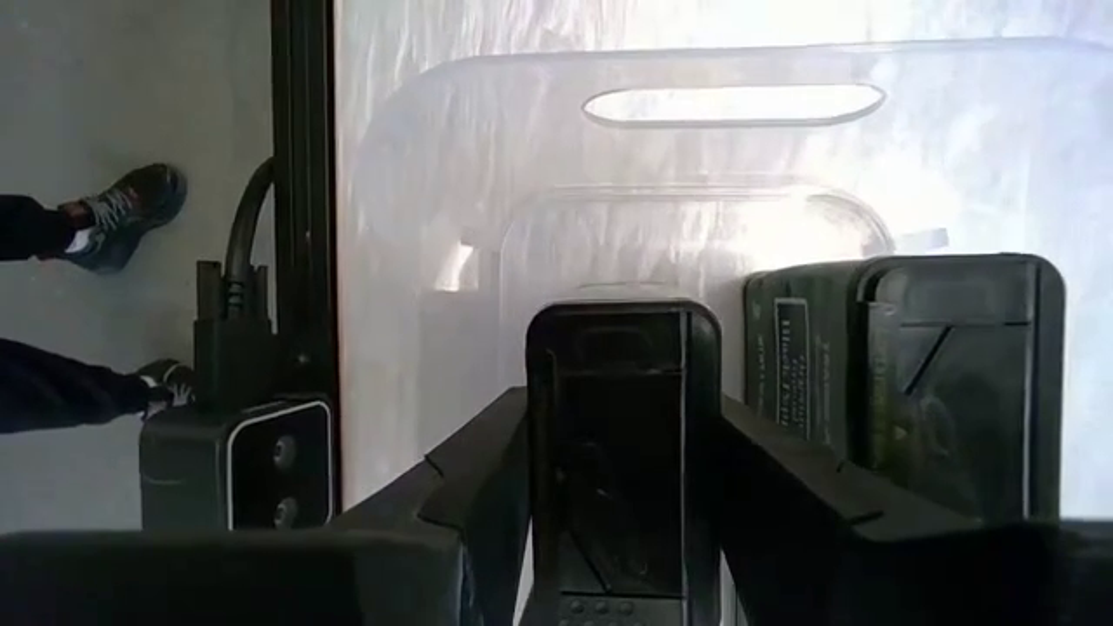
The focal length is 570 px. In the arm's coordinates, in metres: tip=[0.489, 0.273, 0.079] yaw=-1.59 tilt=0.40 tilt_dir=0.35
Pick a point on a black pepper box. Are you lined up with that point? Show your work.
Black pepper box: at (625, 437)
Going straight down, the gripper lands at: (618, 414)
Offset right in the image ≈ 0.003 m
Offset up in the image ≈ 0.000 m
Image right, in the arm's axes = (cos(yaw), sin(yaw)) = (cos(-1.59), sin(-1.59)) = (-0.019, -1.000)
Image up, in the arm's axes = (-sin(yaw), cos(yaw)) = (1.000, -0.019)
Move = offset right · image right + offset up · image up = 0.003 · (-0.019, -1.000) + 0.000 · (1.000, -0.019) = (0.000, -0.003) m
Target = tip + move = (0.489, 0.273) + (0.000, -0.003) = (0.489, 0.270) m
Distance to move = √(0.000² + (-0.003)²) = 0.003 m
Lined up (within 0.02 m)? 0.003 < 0.02, so yes
